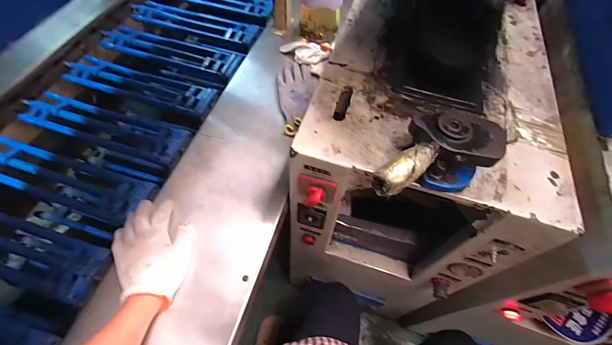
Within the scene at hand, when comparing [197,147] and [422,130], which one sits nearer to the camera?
[422,130]

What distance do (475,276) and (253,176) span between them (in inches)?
18.48

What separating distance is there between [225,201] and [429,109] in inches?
15.32

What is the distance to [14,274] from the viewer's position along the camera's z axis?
0.496m

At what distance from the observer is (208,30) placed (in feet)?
2.941

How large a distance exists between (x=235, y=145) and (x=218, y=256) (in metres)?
0.224

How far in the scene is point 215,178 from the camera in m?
0.573

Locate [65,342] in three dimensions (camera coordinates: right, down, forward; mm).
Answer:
(-337, 239, 423)

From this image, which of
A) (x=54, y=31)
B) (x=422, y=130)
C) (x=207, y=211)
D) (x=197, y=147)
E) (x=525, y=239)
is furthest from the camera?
(x=54, y=31)

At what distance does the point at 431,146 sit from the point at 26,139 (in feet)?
2.922

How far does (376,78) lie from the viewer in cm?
52.7

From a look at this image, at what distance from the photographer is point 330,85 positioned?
51.3 cm

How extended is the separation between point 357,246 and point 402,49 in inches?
18.01

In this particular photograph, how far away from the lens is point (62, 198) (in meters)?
0.591

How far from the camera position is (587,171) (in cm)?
46.9

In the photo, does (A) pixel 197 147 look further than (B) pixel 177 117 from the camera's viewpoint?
No

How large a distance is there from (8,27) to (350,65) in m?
0.450

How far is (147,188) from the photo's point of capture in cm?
59.2

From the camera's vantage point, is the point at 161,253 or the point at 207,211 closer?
the point at 161,253

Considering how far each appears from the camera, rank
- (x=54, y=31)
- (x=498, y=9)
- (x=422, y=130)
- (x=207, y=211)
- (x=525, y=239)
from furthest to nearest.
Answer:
(x=54, y=31) > (x=498, y=9) > (x=207, y=211) > (x=525, y=239) > (x=422, y=130)

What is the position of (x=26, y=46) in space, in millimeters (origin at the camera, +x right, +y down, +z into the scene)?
(-666, -301, 718)

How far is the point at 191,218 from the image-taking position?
0.544 meters

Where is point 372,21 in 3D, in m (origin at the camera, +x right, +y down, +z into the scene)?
(0.135, -0.309, 0.616)
